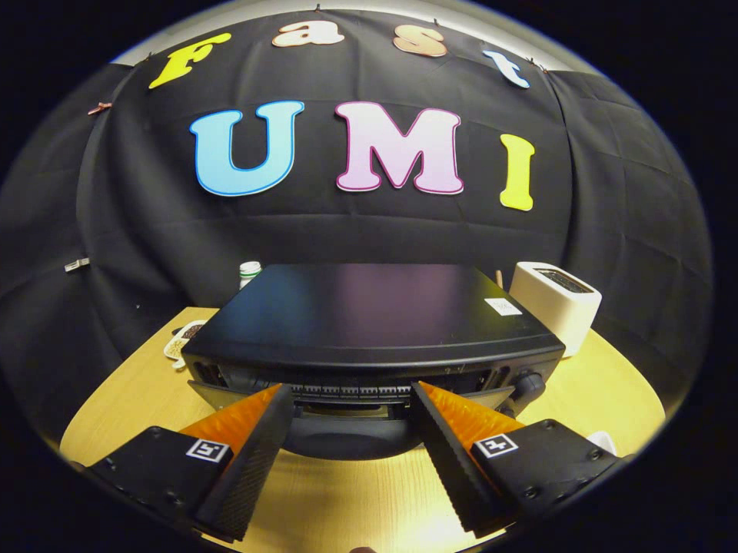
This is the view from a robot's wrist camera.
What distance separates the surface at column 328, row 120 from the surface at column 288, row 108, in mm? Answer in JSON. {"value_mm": 117}
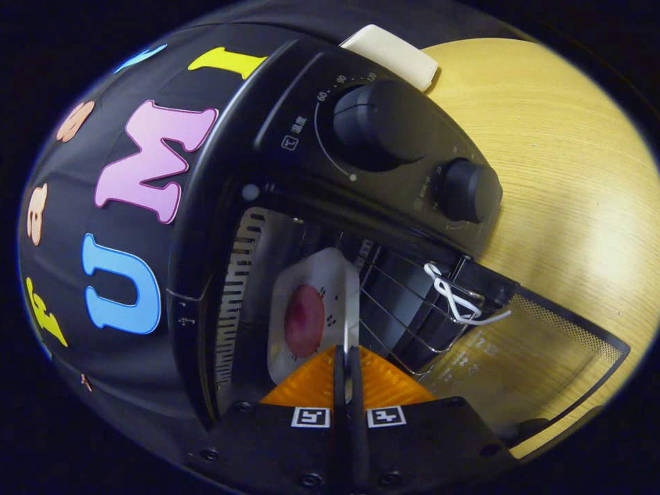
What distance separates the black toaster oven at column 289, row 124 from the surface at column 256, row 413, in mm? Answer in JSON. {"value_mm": 113}
